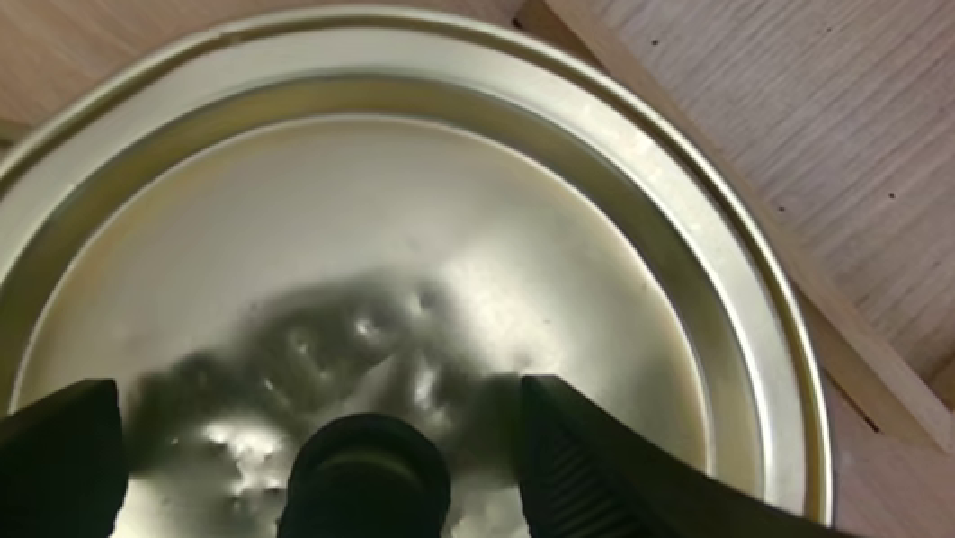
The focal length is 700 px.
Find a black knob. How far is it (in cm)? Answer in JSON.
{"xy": [365, 517], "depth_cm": 9.8}
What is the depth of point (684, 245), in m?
0.13
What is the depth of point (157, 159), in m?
0.13
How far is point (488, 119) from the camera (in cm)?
13.0
